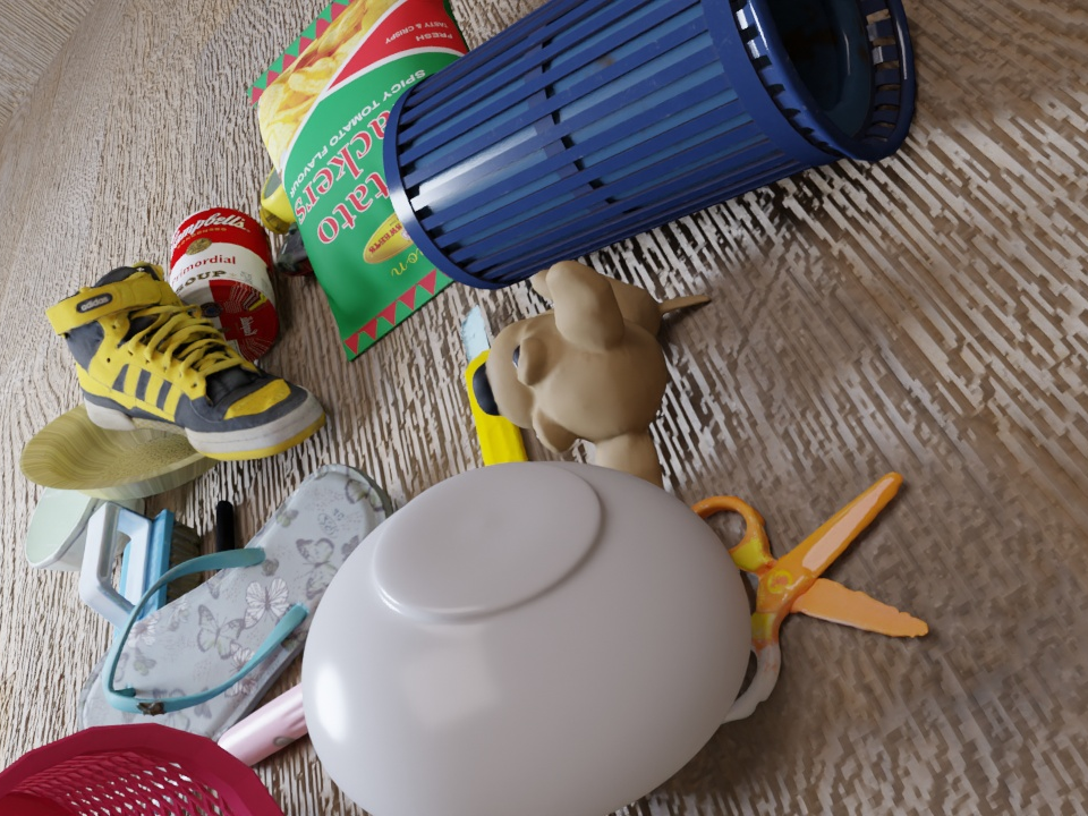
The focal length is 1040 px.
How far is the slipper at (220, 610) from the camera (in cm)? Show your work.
Edges: (347, 465), (131, 723)
Actual size across the view ≈ 20.3 cm
Size in pixels = √((347 − 131)² + (723 − 465)²) = 336 px
Depth = focal length × actual size / size in pixels = 1040 × 20.3 / 336 = 62.8 cm
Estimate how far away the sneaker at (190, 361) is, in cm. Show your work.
Edges: (66, 297), (263, 458)
Actual size across the view ≈ 18.3 cm
Size in pixels = √((263 − 66)² + (458 − 297)²) = 254 px
Depth = focal length × actual size / size in pixels = 1040 × 18.3 / 254 = 74.9 cm
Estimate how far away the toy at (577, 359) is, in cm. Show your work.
Edges: (491, 343), (666, 389)
Actual size across the view ≈ 8.6 cm
Size in pixels = √((666 − 491)² + (389 − 343)²) = 181 px
Depth = focal length × actual size / size in pixels = 1040 × 8.6 / 181 = 49.4 cm
